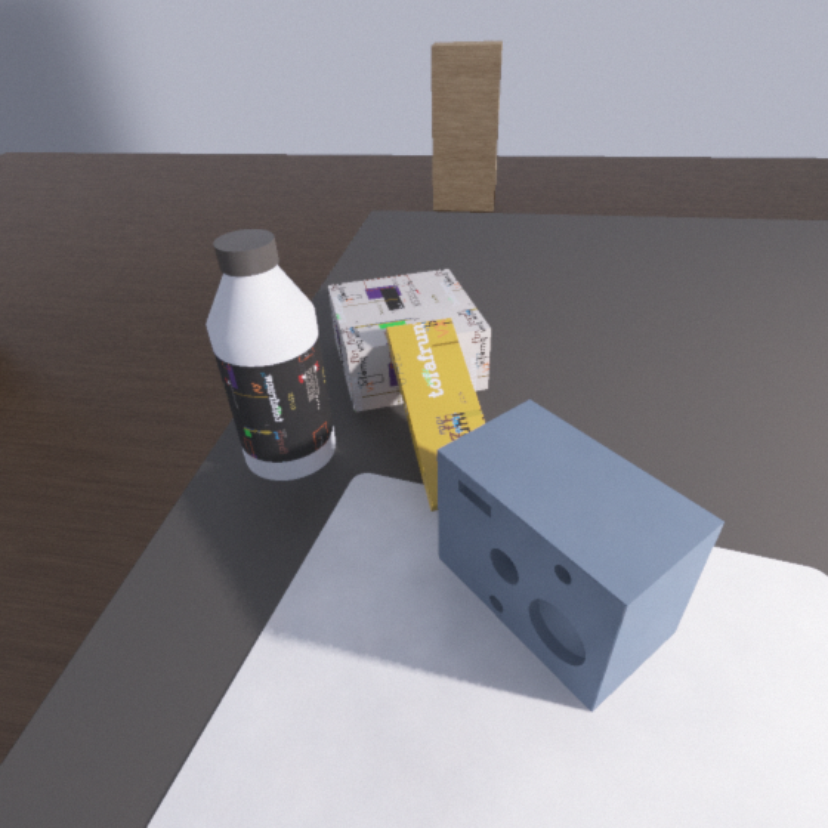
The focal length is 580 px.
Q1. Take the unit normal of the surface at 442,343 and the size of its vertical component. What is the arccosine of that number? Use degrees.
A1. 26

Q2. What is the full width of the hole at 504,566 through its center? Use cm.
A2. 1.7

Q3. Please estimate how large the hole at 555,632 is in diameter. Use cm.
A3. 3.0

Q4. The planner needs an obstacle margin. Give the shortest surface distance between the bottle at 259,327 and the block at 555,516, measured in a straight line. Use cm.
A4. 10.0

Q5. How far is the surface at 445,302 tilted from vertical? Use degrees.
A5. 90

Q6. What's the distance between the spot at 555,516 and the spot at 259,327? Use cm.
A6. 17.1

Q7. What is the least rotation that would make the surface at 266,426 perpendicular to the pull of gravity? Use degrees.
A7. 90

